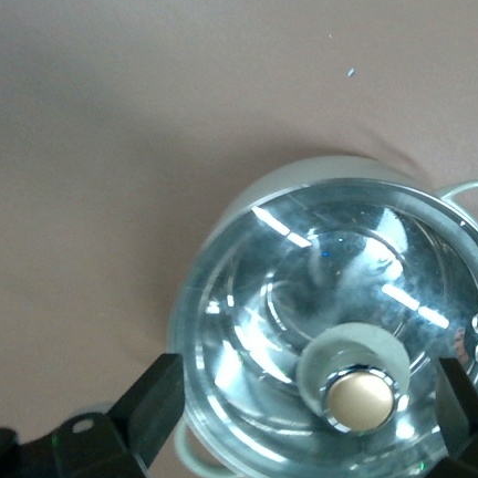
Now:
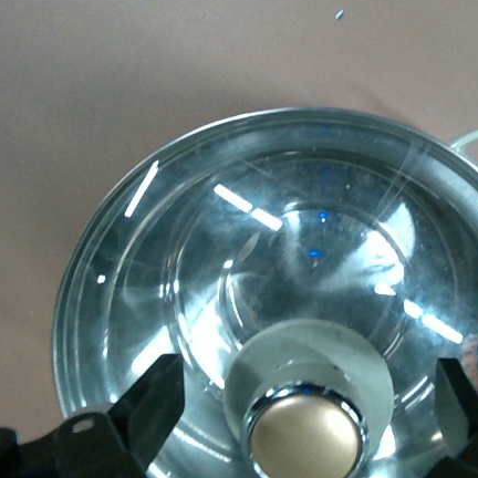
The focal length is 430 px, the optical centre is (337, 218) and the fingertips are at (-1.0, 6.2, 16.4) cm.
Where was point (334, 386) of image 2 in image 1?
[374, 365]
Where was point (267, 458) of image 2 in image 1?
[338, 413]
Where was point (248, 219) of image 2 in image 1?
[285, 241]
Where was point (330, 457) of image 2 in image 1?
[376, 409]
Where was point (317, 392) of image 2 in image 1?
[364, 370]
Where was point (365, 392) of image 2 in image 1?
[393, 367]
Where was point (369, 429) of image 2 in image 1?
[399, 390]
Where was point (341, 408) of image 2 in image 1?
[380, 378]
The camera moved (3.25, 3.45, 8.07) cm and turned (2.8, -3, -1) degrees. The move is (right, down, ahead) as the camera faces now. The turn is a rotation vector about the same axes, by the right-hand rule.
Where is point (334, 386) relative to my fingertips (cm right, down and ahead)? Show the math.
Match in image 1: (374, 365)
Lens distortion: small
Without the rotation = (374, 365) rotated by (-2.8, 3, 1) degrees = (395, 391)
Parallax in x = 395 - 334 = 61 px
Pixels from centre = 395 - 337 = 58 px
Depth = (focal length × move right - pixels from centre × move ahead) / parallax = (430 × 3.25 - 58 × 8.07) / 61 = (1397.5 - 468.06) / 61 = 929.44 / 61 = 15.2 cm
Right of the camera = (x - centre x) × depth / focal length = (334 - 337) × 15.2 / 430 = -0.1 cm
Down from the camera = (y - centre y) × depth / focal length = (386 - 218) × 15.2 / 430 = 5.9 cm
From the fingertips = (right, down, depth) - fingertips = (-0.1, 5.9, 15.2) - (-1.0, 6.2, 16.4) = (0.9, -0.3, -1.2) cm
Between the fingers? yes
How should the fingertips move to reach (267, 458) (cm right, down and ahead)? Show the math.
Match in image 1: (338, 413)
Lens distortion: small
Without the rotation = (338, 413) rotated by (-2.8, 3, 1) degrees = (357, 439)
Parallax in x = 357 - 267 = 90 px
Pixels from centre = 357 - 337 = 20 px
Depth = (focal length × move right - pixels from centre × move ahead) / parallax = (430 × 3.25 - 20 × 8.07) / 90 = (1397.5 - 161.4) / 90 = 1236.1 / 90 = 13.7 cm
Right of the camera = (x - centre x) × depth / focal length = (267 - 337) × 13.7 / 430 = -2.2 cm
Down from the camera = (y - centre y) × depth / focal length = (458 - 218) × 13.7 / 430 = 7.6 cm
From the fingertips = (right, down, depth) - fingertips = (-2.2, 7.6, 13.7) - (-1.0, 6.2, 16.4) = (-1.2, 1.4, -2.7) cm
Between the fingers? maybe
